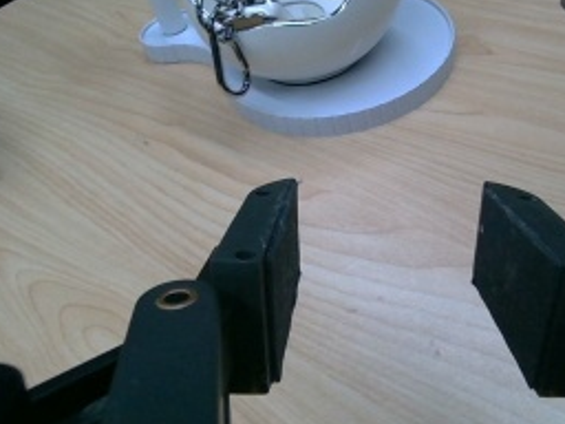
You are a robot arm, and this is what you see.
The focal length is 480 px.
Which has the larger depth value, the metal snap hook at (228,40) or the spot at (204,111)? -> The spot at (204,111)
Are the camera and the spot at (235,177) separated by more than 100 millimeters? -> Yes
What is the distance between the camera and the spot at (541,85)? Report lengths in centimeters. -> Approx. 28.0 centimeters
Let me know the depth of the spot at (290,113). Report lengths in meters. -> Approx. 0.298 meters
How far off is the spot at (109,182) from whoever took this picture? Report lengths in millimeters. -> Approx. 322 millimeters
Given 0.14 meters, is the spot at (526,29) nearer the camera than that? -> No
